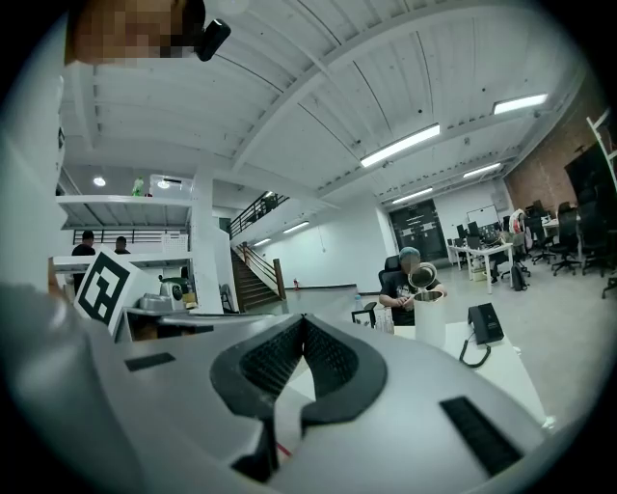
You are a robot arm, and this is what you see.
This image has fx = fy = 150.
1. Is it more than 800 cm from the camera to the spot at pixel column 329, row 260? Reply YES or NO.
NO.
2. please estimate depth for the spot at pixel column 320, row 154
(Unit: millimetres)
2171 mm.
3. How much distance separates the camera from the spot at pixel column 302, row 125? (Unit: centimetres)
156.1 cm.
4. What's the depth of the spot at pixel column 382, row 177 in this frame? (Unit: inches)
123.1 in.
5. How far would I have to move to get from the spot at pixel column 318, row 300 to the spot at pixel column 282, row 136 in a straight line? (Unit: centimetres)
355.3 cm.
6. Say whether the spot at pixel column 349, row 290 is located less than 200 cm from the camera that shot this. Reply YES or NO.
NO.
